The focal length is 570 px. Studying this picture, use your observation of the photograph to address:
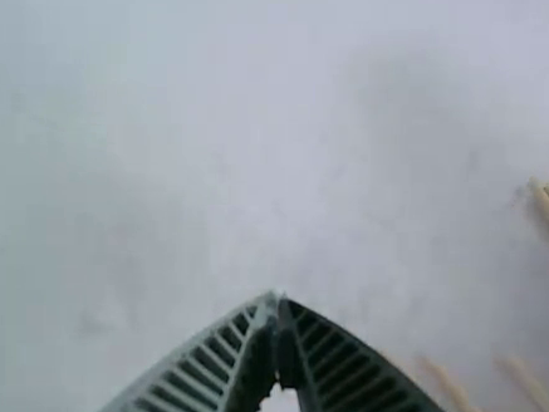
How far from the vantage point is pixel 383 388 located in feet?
0.336

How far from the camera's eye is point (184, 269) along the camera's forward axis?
199mm

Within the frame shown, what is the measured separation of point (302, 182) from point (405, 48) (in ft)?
0.227

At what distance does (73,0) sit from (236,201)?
4.12 inches

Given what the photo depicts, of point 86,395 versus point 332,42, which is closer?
point 86,395

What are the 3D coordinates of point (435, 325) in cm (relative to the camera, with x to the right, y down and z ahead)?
(5.5, 4.1, 19.4)

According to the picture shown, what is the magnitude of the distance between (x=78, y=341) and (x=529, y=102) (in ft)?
0.606

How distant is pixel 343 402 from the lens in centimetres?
10.0

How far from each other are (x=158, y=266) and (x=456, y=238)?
10.5 cm

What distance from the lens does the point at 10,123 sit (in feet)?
0.698

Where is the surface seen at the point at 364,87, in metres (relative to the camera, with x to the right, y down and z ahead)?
(0.035, -0.046, 0.218)

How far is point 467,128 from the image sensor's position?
0.213 m

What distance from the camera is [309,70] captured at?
0.220 meters

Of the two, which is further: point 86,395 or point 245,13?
point 245,13

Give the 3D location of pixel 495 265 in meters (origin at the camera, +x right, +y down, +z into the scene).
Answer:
(0.078, 0.021, 0.199)

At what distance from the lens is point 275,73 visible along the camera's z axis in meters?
0.219

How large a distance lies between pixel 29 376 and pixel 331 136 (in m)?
0.131

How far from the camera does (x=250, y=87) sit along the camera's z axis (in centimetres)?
21.7

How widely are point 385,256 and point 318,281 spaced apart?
0.025 meters

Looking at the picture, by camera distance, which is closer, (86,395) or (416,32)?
(86,395)

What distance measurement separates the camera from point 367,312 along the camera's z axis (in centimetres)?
19.5
